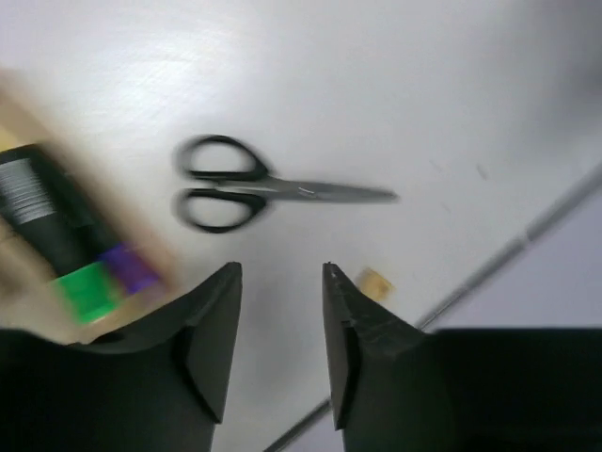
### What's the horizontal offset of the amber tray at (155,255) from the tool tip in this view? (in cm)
Left by 8.9 centimetres.

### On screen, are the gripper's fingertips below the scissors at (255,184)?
Yes.

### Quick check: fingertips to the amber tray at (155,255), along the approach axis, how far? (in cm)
About 6.2 centimetres.

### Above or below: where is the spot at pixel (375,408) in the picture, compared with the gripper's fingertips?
Below.

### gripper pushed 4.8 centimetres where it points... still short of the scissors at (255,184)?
Yes.

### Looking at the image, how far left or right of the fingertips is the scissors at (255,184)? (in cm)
Left by 2.2 centimetres.

